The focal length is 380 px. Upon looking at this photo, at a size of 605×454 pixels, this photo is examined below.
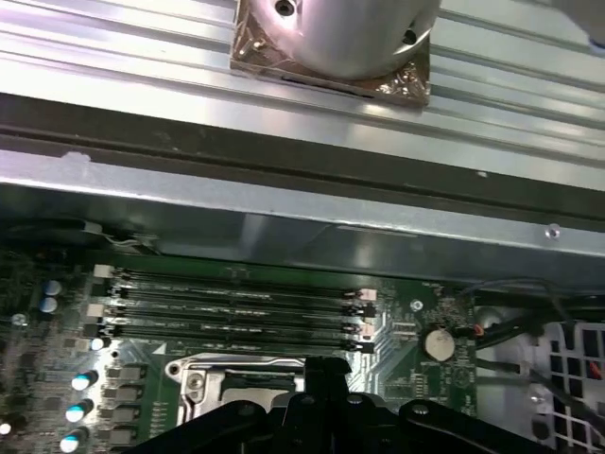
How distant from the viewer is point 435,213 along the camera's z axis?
0.301 ft

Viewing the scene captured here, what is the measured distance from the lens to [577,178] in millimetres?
319

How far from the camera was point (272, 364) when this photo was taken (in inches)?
8.53

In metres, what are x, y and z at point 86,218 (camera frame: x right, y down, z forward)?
(-0.091, -0.005, 0.159)

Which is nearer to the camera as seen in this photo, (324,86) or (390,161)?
(390,161)

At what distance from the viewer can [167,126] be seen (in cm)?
8.0

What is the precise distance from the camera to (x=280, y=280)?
0.749 ft

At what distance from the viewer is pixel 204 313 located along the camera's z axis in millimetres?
216

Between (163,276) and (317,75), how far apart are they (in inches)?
7.23

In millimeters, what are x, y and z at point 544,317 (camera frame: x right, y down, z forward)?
(173, 61, 264)

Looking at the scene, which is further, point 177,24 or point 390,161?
point 177,24

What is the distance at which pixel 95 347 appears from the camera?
0.640 ft

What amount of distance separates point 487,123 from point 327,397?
28.6 centimetres

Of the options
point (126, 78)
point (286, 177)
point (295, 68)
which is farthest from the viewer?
point (295, 68)

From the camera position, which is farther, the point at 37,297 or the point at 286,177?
the point at 37,297

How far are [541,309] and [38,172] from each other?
30.6cm

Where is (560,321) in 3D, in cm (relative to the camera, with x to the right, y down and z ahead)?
(18.0, 6.2, 25.8)

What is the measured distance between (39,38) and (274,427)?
290 millimetres

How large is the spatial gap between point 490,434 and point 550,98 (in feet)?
1.129

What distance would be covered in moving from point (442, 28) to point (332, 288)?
0.250 meters

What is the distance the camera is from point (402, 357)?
0.236 meters

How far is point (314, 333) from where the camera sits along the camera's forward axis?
0.226 metres

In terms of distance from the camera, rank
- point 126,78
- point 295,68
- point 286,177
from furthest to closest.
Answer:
1. point 295,68
2. point 126,78
3. point 286,177
